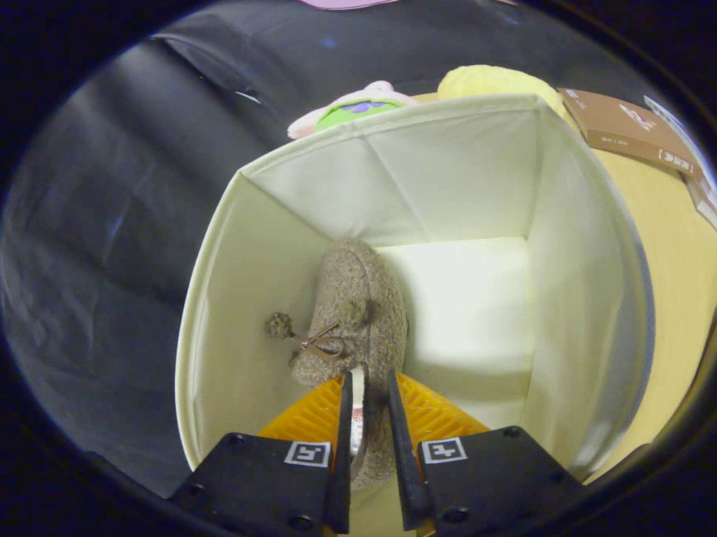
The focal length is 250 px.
The front-to-back separation from point <432, 116> back to point <418, 239> is 0.137 meters.
The distance between the camera and point <471, 112> comes out to 0.092 meters.
The actual distance between point <432, 116> and point <418, 239> is close to 0.150 meters.
The direct distance between point <421, 242> and point <419, 332> works out to 0.101 meters.
The estimated depth of point <354, 185> from the camera is 0.169 meters.
The depth of point <419, 332> is 0.223 meters.
Measured from the camera, point <421, 242> is 0.244 meters away.
